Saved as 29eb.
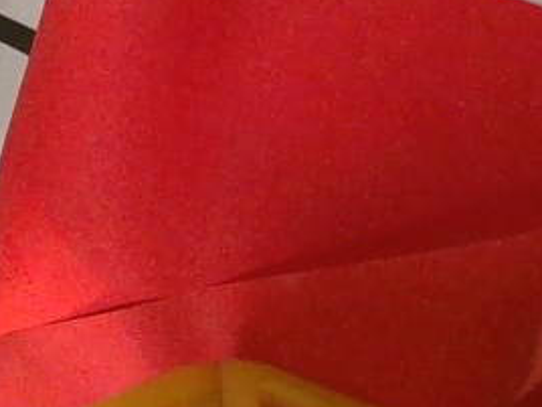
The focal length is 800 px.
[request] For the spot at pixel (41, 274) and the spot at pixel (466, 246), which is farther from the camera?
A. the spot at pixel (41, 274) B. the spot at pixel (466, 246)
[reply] A
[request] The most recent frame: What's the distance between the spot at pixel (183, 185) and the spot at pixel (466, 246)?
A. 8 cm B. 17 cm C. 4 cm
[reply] C
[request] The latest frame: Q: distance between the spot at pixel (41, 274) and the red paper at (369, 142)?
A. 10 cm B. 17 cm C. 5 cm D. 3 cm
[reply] C
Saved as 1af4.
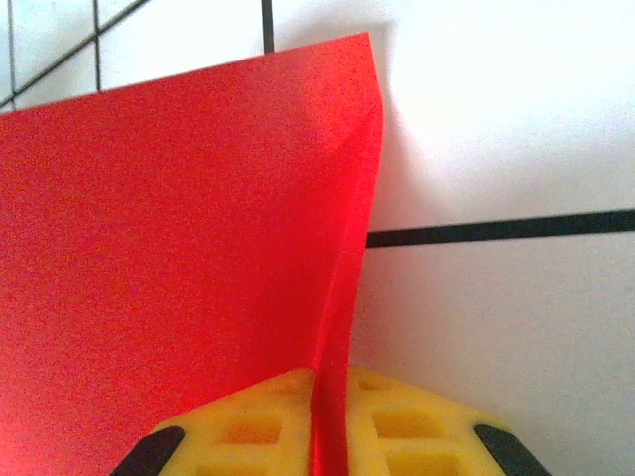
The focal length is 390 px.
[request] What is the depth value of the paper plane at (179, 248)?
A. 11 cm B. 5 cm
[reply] A
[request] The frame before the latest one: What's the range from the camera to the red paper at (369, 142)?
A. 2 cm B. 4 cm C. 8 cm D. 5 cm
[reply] C
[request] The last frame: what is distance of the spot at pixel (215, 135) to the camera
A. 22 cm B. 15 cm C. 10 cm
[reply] C
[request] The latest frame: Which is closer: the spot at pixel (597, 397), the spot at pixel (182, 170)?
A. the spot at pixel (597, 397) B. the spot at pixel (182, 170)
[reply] A
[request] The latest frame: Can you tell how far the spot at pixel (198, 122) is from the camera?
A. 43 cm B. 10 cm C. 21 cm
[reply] B
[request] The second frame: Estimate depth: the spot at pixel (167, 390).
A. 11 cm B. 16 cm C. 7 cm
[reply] A
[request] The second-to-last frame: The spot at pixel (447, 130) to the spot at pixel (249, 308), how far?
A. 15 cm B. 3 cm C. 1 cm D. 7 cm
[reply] B
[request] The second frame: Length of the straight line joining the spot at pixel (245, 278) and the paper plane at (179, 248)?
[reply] 2 cm.
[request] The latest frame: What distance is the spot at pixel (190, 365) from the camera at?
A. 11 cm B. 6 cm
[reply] A
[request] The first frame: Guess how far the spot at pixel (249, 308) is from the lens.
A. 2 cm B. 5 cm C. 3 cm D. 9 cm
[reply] D
